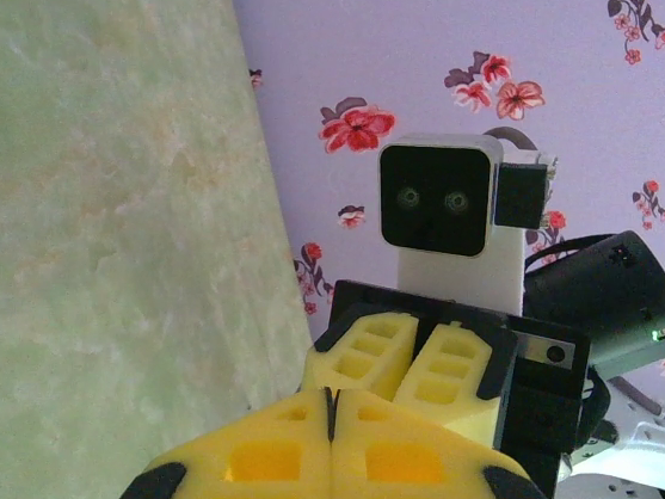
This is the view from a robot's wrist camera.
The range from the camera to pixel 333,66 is 28.4 inches.
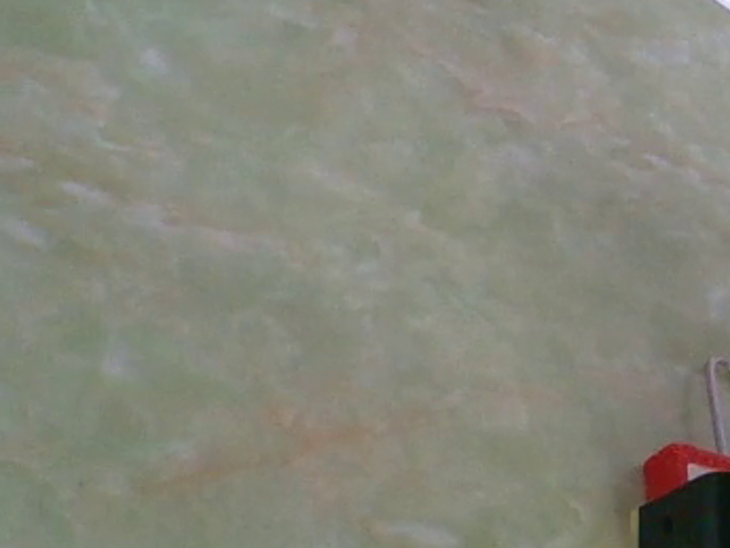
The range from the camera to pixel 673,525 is 9.4 inches.
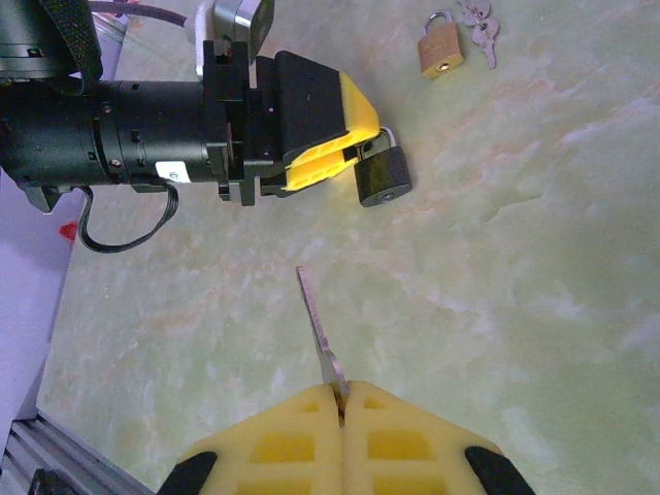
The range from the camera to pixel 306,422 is 2.9 inches.
